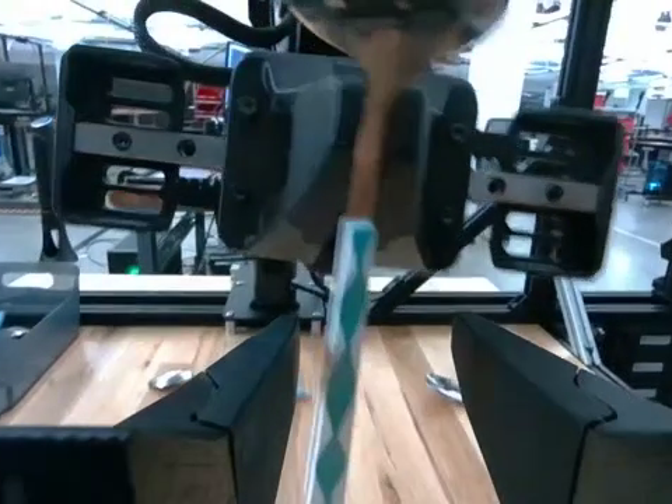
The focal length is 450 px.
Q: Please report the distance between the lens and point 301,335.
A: 568 millimetres
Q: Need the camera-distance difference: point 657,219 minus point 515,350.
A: 4702 millimetres
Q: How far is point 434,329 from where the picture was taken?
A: 595 millimetres
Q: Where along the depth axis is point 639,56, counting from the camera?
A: 4478 millimetres
